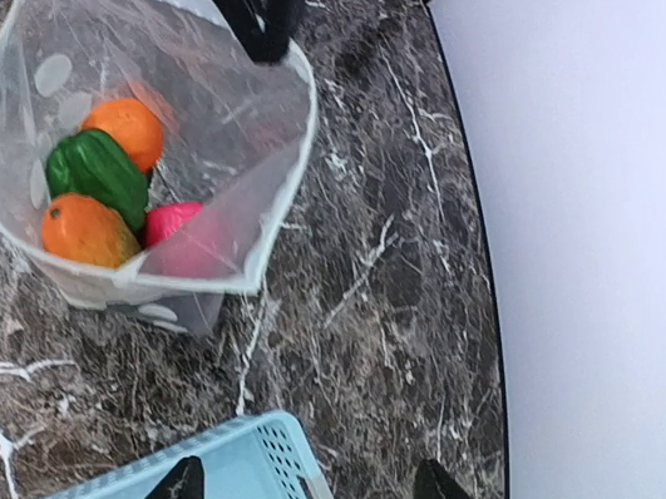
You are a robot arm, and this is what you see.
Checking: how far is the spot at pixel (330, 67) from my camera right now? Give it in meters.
0.539 meters.
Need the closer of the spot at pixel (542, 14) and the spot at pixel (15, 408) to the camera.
The spot at pixel (15, 408).
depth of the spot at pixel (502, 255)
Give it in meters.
0.610 meters.
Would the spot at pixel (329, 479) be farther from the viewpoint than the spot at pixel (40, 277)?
Yes.
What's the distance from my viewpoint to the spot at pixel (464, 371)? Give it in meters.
0.524 meters.
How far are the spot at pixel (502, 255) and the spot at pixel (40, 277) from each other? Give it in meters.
0.587 meters.
